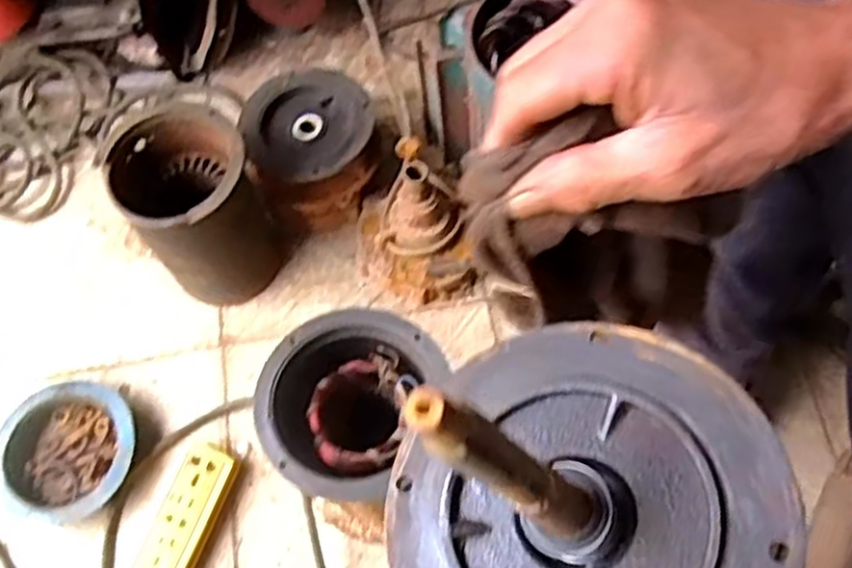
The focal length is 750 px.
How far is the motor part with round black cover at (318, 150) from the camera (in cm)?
84.0
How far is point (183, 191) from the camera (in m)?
0.747
